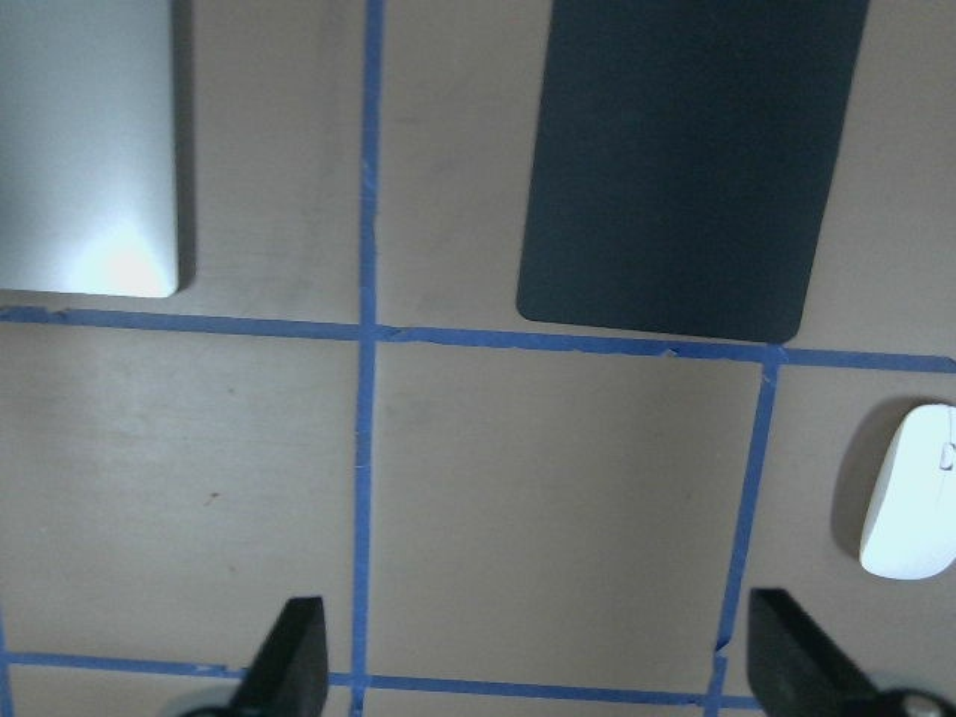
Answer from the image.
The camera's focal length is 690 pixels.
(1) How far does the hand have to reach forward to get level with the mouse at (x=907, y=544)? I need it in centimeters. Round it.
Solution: 25cm from the fingertips.
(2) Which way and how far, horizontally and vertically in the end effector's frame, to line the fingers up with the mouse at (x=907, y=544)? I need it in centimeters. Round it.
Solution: Move the gripper 25cm right and 8cm down.
